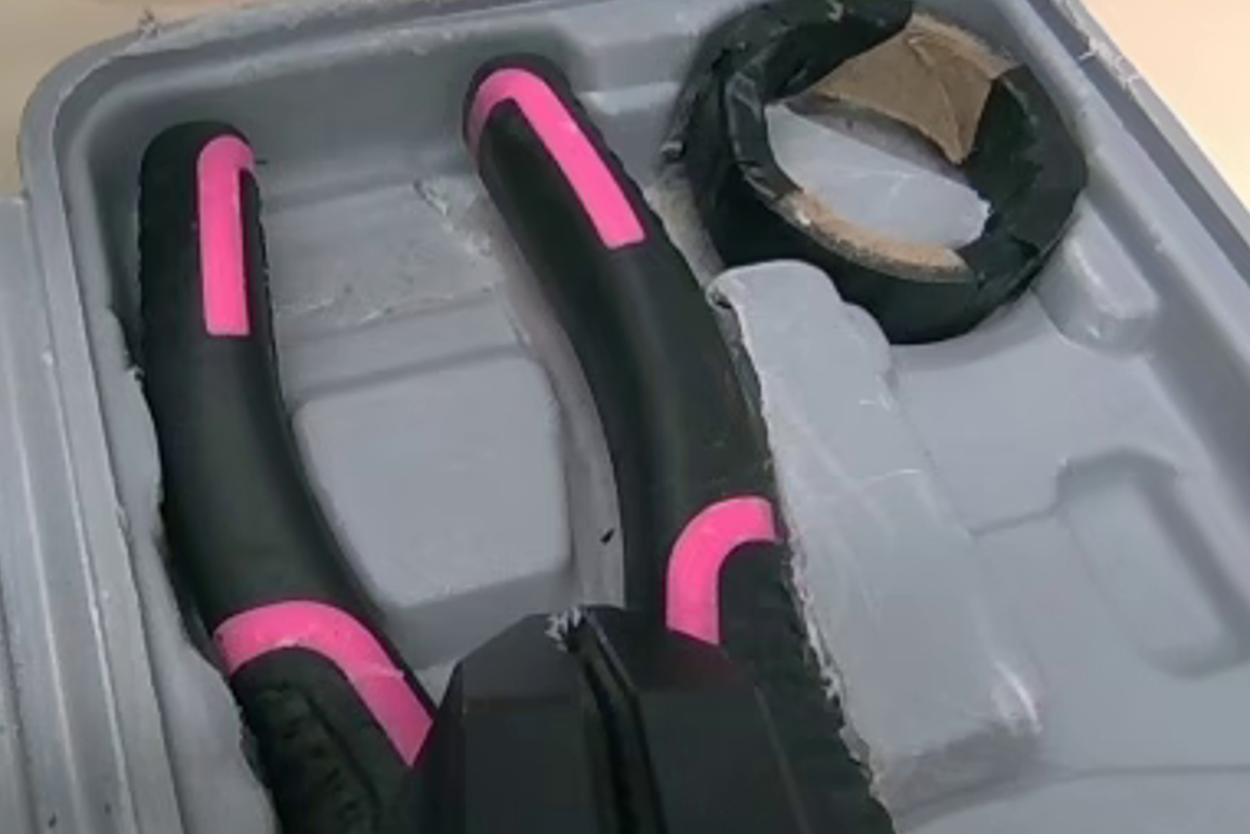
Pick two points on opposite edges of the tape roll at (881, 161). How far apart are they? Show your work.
True span ≈ 4.5 cm
Opposite edges: (695, 77), (1054, 239)
Apparent span = √((1054 − 695)² + (239 − 77)²) = 394 px
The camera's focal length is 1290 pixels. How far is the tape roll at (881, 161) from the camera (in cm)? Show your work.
Distance from the camera = focal length × true span ÷ apparent span = 1290 × 4.5 ÷ 394 = 14.7 cm
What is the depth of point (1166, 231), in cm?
14.0
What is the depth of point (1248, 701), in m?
0.12
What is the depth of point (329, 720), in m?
0.11
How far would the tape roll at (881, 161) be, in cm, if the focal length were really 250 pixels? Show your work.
Distance from the camera = focal length × true span ÷ apparent span = 250 × 4.5 ÷ 394 = 2.9 cm
